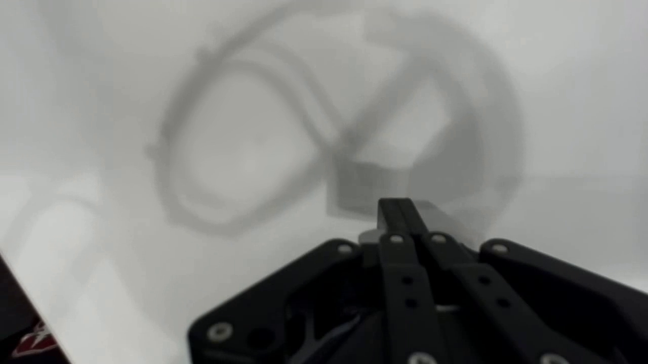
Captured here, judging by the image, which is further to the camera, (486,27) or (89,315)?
(89,315)

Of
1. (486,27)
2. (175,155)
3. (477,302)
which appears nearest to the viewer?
(477,302)

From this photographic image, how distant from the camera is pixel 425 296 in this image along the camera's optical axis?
9.1 cm

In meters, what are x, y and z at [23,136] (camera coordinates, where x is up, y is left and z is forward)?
(0.025, 0.163, 0.199)

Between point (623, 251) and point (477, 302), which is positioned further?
point (623, 251)

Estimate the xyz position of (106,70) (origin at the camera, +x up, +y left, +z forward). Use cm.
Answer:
(5.7, 11.1, 18.7)

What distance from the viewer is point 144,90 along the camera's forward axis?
7.40 inches

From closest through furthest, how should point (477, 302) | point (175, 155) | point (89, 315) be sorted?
1. point (477, 302)
2. point (175, 155)
3. point (89, 315)

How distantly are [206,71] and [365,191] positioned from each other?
9.9 centimetres

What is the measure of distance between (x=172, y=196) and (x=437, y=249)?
0.469 ft

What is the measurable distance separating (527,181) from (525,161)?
0.40 inches

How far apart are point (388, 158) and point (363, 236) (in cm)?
4.2

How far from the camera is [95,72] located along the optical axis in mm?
188

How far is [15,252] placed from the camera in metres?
0.217

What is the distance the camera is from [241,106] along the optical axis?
0.185m

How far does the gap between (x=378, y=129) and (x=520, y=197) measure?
3.06 inches

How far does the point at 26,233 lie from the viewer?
213 millimetres

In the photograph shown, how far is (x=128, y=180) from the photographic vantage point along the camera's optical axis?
20.0cm

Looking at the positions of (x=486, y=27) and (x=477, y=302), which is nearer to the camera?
(x=477, y=302)

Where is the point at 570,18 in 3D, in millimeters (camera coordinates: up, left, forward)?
(73, -108, 165)

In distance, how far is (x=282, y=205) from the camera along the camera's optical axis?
194 mm

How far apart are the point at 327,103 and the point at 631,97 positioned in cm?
14.0

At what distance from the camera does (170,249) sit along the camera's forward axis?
0.678ft
